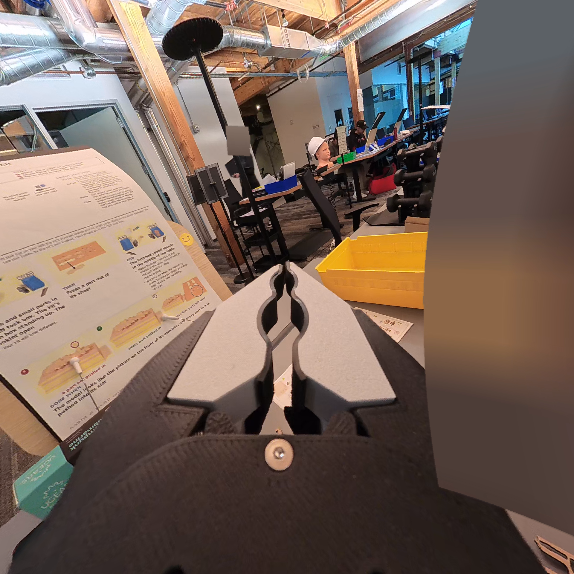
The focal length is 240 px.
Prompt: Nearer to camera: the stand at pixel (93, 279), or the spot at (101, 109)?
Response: the stand at pixel (93, 279)

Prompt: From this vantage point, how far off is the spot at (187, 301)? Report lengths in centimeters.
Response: 43.5 centimeters

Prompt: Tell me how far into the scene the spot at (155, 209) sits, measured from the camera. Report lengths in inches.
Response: 17.0 inches

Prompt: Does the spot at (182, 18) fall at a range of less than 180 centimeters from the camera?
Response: nope

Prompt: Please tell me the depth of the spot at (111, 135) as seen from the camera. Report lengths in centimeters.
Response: 341.1 centimeters

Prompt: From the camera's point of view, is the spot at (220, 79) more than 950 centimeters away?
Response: nope

